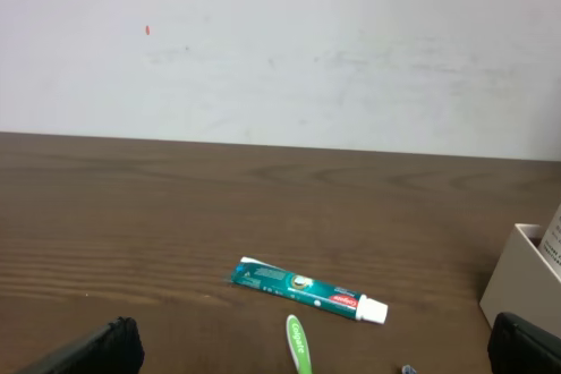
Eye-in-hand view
Am I, at my fingertips, closer than 60 cm to the toothpaste tube seen at [256, 275]?
[A] Yes
[B] No
A

Estimate the camera's range to the green toothbrush.
[A] 18 cm
[B] 11 cm
[C] 28 cm
C

